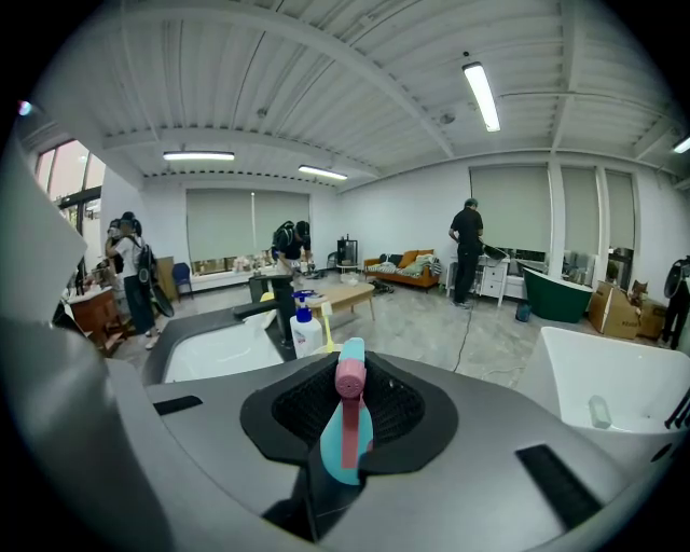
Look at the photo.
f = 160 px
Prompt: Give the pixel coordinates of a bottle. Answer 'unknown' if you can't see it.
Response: [306, 333]

